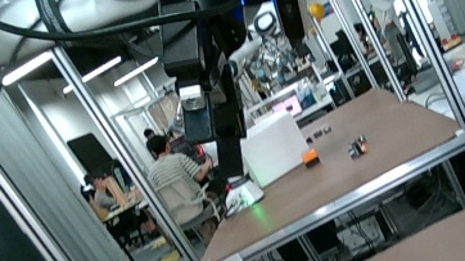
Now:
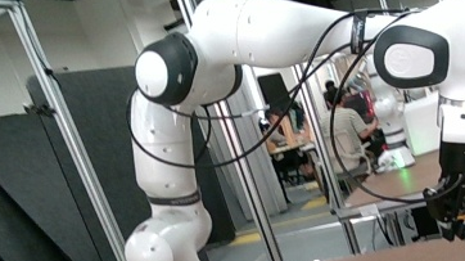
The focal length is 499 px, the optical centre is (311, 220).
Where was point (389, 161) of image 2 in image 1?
[238, 200]
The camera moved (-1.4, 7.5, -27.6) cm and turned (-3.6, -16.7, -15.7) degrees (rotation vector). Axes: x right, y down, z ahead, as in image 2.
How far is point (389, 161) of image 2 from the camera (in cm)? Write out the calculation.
Match in image 1: (238, 200)
Lens distortion: small
With the camera's turn undone = (238, 200) rotated by (3.6, 16.7, 15.7) degrees = (395, 169)
Shift in y = 169 - 161 = 8 px, too small to triangulate
Depth by eye ≈ 271.8 cm
